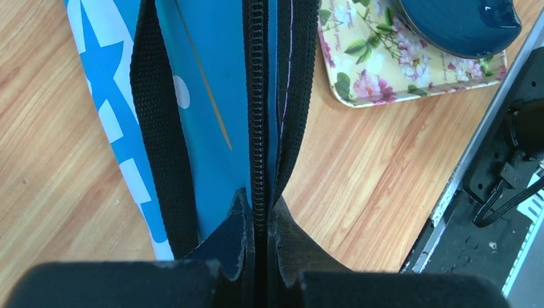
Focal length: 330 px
* **estimated depth of the surface at column 49, row 165:** 24.0 cm
* **the surface at column 475, row 216 camera range:** 35.2 cm
* **the surface at column 164, row 106 distance to camera:** 19.3 cm
* **the surface at column 278, row 25 depth from viewpoint:** 10.0 cm
